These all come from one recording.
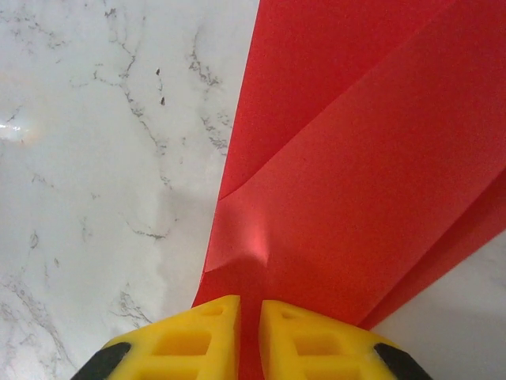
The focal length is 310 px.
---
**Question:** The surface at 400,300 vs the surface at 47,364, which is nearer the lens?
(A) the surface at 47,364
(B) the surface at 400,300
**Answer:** B

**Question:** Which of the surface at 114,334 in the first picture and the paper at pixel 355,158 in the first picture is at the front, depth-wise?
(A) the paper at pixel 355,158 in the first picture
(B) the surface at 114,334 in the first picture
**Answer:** A

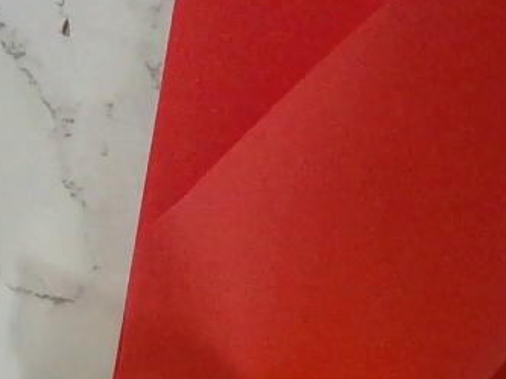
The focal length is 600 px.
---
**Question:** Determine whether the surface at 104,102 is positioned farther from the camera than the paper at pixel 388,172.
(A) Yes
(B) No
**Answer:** A

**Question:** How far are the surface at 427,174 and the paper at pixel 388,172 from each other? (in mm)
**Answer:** 4 mm

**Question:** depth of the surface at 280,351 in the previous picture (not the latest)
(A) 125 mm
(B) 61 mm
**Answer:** B

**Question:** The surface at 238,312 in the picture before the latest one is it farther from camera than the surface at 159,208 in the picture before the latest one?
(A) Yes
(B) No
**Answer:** B

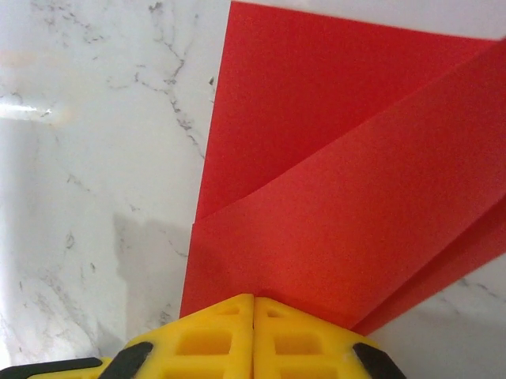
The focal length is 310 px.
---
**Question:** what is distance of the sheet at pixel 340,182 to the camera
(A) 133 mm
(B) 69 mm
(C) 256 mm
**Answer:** B

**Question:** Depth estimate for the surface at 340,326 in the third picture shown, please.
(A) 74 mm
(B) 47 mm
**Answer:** A

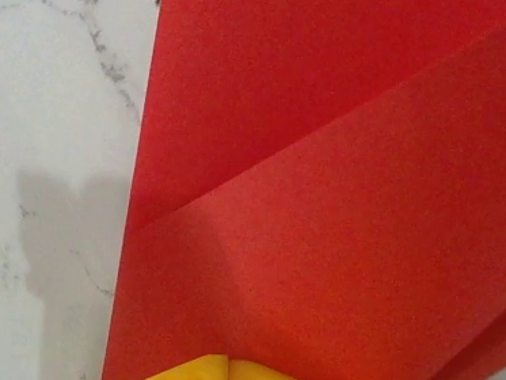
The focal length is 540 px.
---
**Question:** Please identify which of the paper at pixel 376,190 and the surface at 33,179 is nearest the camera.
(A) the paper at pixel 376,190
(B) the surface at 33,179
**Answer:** A

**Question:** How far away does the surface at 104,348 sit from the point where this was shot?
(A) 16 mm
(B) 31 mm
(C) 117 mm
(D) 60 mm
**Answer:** C

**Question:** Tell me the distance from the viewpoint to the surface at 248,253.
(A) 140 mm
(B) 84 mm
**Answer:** B

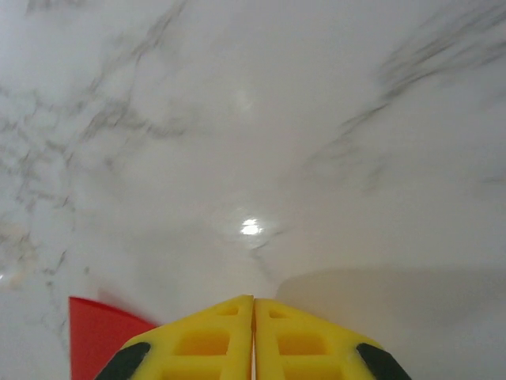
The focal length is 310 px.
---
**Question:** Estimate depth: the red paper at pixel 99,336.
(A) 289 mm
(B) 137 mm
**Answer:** B

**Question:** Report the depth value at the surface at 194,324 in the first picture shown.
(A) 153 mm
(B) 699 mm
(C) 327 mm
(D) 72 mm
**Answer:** D

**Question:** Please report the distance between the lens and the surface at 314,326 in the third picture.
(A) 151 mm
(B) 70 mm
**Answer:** B

